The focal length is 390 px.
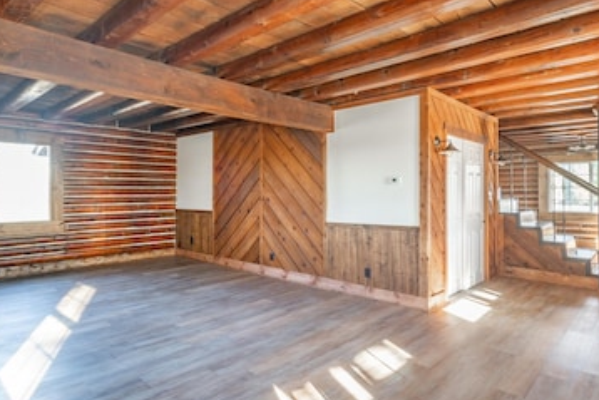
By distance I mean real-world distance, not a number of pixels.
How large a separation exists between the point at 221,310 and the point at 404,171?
283cm

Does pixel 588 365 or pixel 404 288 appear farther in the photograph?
pixel 404 288

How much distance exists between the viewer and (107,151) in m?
7.05

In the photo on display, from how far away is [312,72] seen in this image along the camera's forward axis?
420 cm

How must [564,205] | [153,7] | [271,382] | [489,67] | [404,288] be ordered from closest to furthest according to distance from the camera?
[153,7] < [271,382] < [489,67] < [404,288] < [564,205]

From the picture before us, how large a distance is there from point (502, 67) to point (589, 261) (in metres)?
3.79

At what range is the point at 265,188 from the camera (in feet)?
22.1

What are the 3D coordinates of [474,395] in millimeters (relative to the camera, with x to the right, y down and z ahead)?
(1135, 1314, 2890)

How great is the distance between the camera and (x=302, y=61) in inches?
151

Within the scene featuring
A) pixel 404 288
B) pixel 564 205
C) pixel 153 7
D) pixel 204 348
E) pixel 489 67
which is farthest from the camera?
pixel 564 205

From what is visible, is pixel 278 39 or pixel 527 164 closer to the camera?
pixel 278 39

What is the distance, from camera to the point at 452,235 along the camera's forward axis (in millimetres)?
5650

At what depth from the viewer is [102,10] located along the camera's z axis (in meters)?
2.65

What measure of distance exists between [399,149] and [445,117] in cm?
82

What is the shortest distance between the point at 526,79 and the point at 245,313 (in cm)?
405

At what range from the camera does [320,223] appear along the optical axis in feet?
19.6

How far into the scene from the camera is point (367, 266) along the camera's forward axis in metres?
5.50

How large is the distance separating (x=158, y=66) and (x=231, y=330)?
2594mm

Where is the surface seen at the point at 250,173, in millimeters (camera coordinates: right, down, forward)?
(-941, -483, 6928)

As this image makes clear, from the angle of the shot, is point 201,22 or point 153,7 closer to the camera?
point 153,7

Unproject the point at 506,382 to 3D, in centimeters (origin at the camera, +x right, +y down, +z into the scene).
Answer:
(144, 131, 312)

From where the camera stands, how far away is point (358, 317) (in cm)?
451

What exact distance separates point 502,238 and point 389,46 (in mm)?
4830
